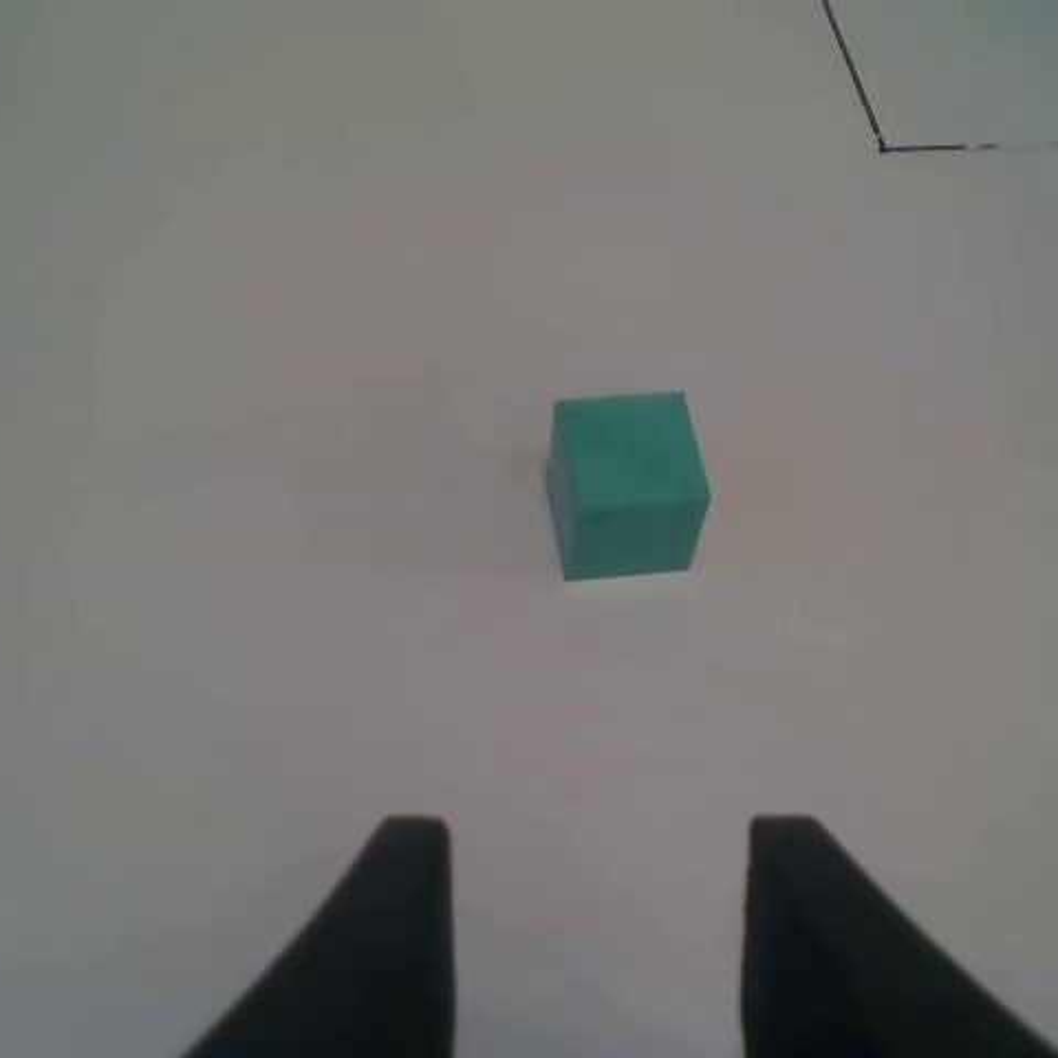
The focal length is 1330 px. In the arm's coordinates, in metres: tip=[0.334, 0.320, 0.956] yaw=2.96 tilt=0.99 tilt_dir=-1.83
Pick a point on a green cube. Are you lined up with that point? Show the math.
Green cube: at (629, 488)
Where the gripper would land if lowered straight down: below the picture
Error right in the picture ≈ 0.032 m
Error up in the picture ≈ 0.173 m
Picture right, in the arm's axes = (cos(yaw), sin(yaw)) = (cos(2.96), sin(2.96)) = (-0.984, 0.181)
Picture up, in the arm's axes = (-sin(yaw), cos(yaw)) = (-0.181, -0.984)
Move = error right * picture right + error up * picture up = 0.032 * (-0.984, 0.181) + 0.173 * (-0.181, -0.984) = (-0.063, -0.164) m
Goal = tip + move = (0.334, 0.320) + (-0.063, -0.164) = (0.271, 0.156) m
Length of the move = sqrt((-0.063)^2 + (-0.164)^2) = 0.176 m
Lined up (within 0.02 m)? 0.176 >= 0.02, so no
